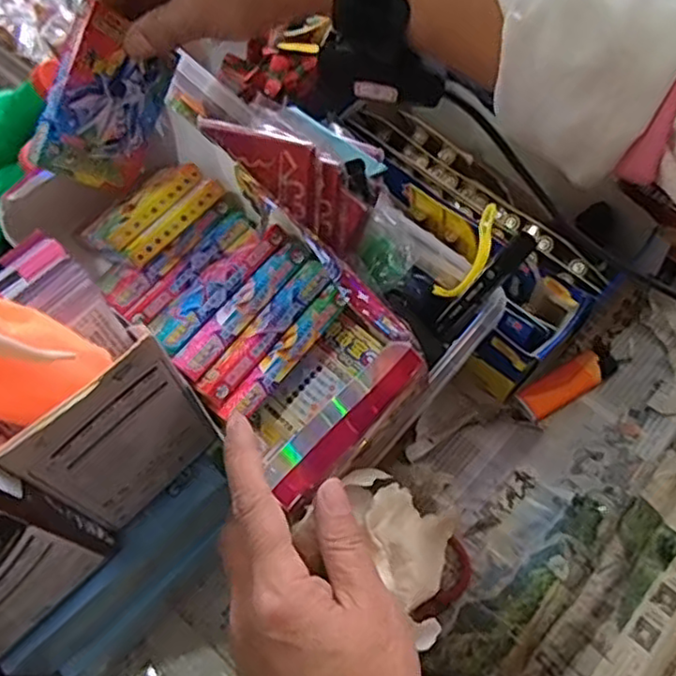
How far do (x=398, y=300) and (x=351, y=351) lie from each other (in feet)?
0.295

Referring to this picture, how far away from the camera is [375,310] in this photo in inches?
12.24

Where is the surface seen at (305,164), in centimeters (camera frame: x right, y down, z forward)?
(-1.8, -9.6, 37.1)

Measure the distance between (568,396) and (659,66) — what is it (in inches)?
11.55

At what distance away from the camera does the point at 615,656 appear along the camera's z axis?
0.447m

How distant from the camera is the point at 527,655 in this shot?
1.430 feet

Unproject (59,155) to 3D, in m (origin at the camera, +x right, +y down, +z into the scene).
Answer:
(-0.150, -0.098, 0.356)

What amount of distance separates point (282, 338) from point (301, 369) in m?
0.026

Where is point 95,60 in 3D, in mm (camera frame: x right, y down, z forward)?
(-128, -146, 349)

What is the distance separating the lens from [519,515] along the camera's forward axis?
47.3 cm

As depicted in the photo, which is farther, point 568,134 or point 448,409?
point 448,409

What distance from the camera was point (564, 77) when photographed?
0.269 metres

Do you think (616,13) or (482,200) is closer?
(616,13)

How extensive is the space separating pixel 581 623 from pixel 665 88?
13.50 inches

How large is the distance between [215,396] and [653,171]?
22.4 cm

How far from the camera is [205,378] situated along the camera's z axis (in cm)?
33.0

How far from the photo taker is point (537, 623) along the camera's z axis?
1.453ft

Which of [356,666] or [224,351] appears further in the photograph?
[224,351]

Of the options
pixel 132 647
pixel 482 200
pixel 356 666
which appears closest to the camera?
pixel 356 666

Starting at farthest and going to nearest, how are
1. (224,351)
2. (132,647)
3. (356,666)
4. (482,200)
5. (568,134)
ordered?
(482,200), (132,647), (224,351), (568,134), (356,666)

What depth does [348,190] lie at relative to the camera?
1.245ft

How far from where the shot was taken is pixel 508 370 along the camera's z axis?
0.472 m

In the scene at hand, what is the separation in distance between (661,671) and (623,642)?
1.06 inches
